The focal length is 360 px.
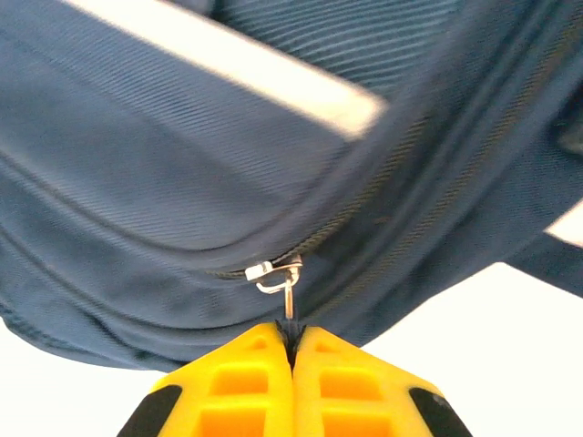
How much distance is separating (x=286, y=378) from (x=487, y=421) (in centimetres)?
17.4

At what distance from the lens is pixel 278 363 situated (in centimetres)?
7.1

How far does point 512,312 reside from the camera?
0.181 meters

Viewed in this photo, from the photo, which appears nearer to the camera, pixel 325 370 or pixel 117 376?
pixel 325 370

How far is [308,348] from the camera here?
0.257ft

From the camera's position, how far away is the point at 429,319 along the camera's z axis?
18.8 centimetres

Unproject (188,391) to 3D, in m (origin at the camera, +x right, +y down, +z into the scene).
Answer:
(-0.018, 0.030, 0.062)

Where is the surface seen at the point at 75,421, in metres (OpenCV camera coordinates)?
(-0.140, 0.133, 0.231)

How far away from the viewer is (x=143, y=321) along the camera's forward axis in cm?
12.9

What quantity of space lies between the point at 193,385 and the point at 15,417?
0.264 m

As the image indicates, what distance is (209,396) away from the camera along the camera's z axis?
2.40 inches

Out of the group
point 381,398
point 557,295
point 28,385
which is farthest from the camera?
point 28,385

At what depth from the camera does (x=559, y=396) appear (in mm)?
178

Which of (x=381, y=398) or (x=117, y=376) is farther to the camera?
(x=117, y=376)

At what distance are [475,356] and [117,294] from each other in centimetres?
17.4

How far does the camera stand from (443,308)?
7.35 inches

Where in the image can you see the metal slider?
(271, 269)
